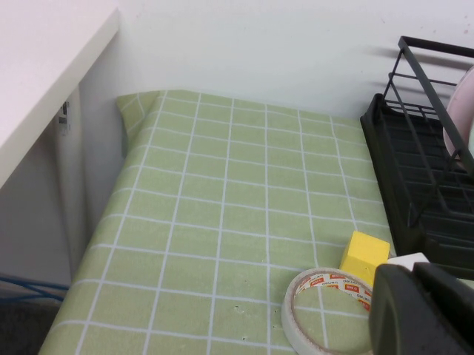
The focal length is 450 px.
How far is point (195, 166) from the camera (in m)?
0.540
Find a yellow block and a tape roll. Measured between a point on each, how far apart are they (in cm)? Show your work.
Yellow block: pixel (366, 251), depth ≈ 42.1 cm
Tape roll: pixel (346, 282), depth ≈ 42.1 cm
Offset across the image ≈ 3.5 cm
Depth offset = 42.1 − 42.1 = 0.0 cm
Distance = √(offset across the image² + depth offset²) = √(3.5² + 0.0²) = 3.5 cm
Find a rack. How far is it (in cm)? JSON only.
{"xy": [394, 133], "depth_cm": 64.6}
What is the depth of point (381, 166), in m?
0.578
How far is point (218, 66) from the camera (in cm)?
68.6
